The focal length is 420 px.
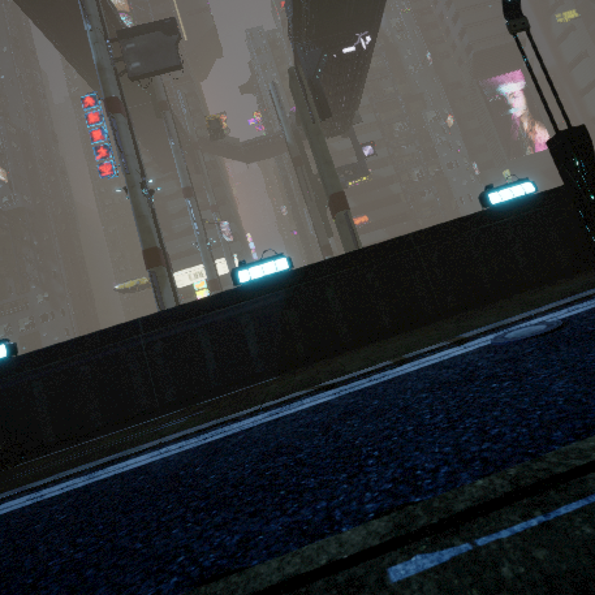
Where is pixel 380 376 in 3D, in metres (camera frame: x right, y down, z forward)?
(0.96, 0.88, 4.82)

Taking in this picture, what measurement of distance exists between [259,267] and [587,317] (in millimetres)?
6150

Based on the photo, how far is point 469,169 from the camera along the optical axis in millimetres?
63800

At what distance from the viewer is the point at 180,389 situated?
8.67 metres

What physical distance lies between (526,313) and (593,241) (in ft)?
13.3

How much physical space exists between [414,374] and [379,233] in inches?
2287

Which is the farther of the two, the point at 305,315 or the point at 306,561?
the point at 305,315

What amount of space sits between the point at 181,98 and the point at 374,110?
29.5 m

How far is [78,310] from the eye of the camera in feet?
233

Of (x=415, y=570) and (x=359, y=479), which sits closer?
(x=415, y=570)

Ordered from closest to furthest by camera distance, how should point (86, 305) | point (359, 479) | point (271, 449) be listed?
point (359, 479)
point (271, 449)
point (86, 305)

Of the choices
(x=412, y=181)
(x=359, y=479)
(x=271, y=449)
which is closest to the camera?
(x=359, y=479)

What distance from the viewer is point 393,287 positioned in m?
8.73

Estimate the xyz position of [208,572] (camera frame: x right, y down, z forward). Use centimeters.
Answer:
(-35, 110, 187)

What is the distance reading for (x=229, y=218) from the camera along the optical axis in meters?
64.3

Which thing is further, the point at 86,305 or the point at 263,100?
the point at 86,305

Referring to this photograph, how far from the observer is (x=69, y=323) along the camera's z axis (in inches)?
2559

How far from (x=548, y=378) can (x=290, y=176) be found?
67310 mm

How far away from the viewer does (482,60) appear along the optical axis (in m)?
61.4

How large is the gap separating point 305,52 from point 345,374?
23.6 metres

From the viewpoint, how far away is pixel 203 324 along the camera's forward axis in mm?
8740

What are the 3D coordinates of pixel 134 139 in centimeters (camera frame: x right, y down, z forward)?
(-933, -917, 2375)

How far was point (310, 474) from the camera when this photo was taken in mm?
2555
